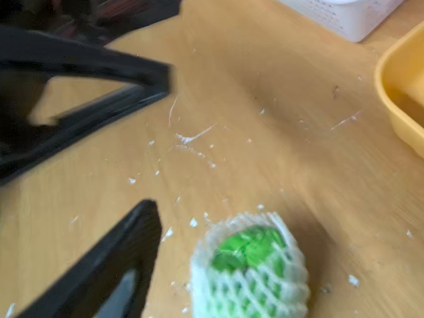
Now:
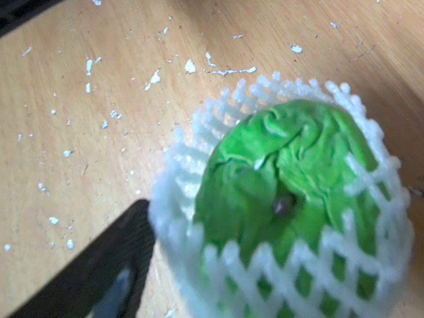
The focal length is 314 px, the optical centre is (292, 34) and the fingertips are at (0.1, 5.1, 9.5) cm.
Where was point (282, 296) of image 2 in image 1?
[244, 292]
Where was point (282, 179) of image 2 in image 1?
[246, 259]
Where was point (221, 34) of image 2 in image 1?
[215, 199]
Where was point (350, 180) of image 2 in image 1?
[274, 252]
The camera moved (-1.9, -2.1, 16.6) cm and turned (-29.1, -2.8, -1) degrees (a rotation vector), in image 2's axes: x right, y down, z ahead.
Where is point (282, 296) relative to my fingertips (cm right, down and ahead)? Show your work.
Match in image 1: (244, 292)
Lens distortion: small, but non-square pixels can throw off triangulation
Depth by eye: about 7.6 cm
Right of the camera: about -0.2 cm
Down from the camera: about 6.0 cm
From the fingertips = (right, down, depth) - fingertips = (-0.2, 6.0, 7.6) - (0.1, 5.1, 9.5) = (-0.3, 0.9, -1.9) cm
Between the fingers? yes
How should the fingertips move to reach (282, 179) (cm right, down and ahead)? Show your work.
Match in image 1: (246, 259)
Lens distortion: small, but non-square pixels can throw off triangulation
Depth by eye: about 9.2 cm
Right of the camera: about -0.3 cm
Down from the camera: about 4.0 cm
From the fingertips = (right, down, depth) - fingertips = (-0.3, 4.0, 9.2) - (0.1, 5.1, 9.5) = (-0.4, -1.1, -0.3) cm
Between the fingers? maybe
